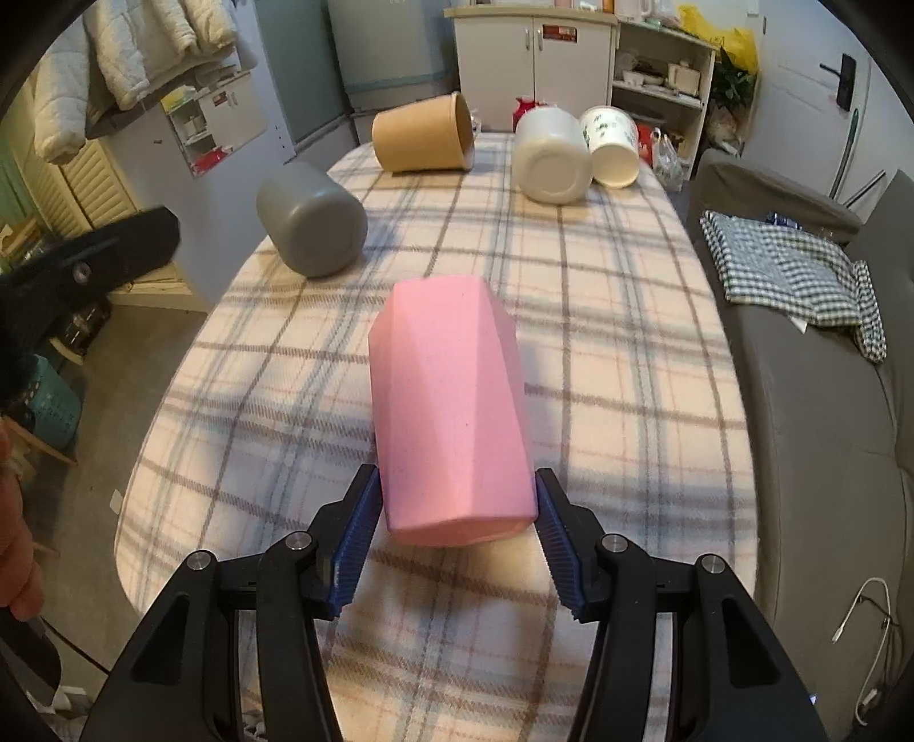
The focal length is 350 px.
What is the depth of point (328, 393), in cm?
19.1
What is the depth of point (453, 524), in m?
0.097
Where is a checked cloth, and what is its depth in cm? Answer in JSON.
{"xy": [458, 645], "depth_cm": 12.0}
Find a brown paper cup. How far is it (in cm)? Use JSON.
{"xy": [427, 134], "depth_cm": 27.3}
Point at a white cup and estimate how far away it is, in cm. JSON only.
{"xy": [610, 132], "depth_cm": 25.6}
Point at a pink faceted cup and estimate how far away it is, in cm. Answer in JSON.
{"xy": [455, 464], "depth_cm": 10.2}
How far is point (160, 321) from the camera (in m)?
1.064
